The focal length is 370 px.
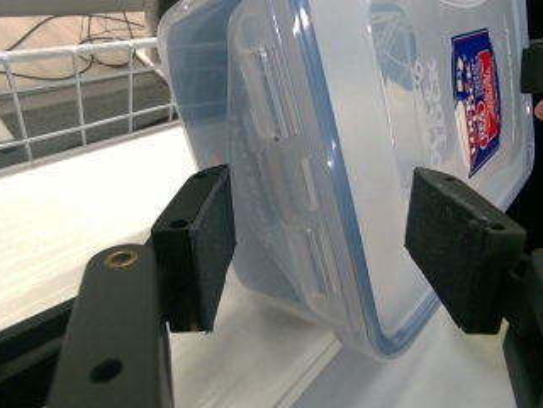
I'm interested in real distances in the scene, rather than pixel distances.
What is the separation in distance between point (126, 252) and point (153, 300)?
1.8cm

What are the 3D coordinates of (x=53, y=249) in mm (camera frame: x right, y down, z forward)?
(-209, 43, 368)

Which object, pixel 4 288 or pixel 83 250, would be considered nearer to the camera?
pixel 4 288

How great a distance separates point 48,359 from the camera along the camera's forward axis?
67 mm

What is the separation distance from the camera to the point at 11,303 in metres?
0.323

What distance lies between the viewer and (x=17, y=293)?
33.0 cm

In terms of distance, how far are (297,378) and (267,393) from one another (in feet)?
0.102

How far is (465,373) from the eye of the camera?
38.1cm

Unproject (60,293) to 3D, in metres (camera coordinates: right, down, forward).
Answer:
(-0.187, 0.079, 0.338)

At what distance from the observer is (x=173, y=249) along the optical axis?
0.267ft

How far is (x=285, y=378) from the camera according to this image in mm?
322

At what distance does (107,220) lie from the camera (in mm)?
405

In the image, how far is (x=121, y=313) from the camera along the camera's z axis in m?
0.062

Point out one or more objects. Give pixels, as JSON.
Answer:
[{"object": "tilted container", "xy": [379, 170]}]

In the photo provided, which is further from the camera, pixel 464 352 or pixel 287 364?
pixel 464 352

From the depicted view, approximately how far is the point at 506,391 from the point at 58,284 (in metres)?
0.462

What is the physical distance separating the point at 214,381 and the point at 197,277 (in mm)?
261

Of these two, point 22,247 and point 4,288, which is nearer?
point 4,288
